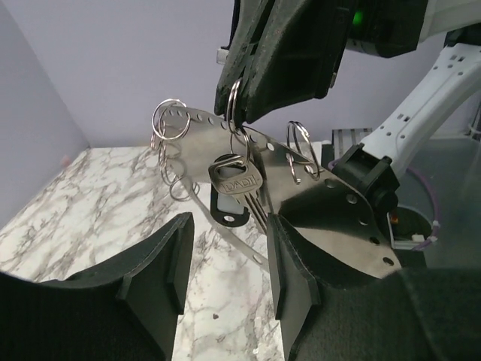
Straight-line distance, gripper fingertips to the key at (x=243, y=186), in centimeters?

1.9 centimeters

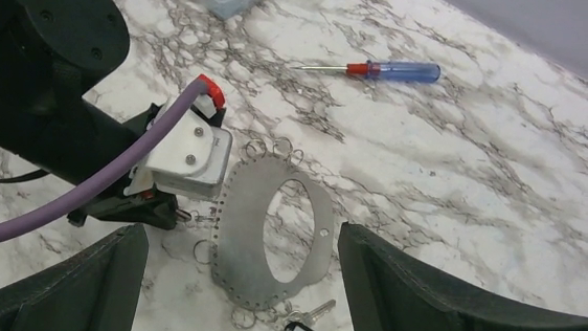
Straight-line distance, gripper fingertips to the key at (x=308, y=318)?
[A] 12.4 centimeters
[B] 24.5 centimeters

[B] 24.5 centimeters

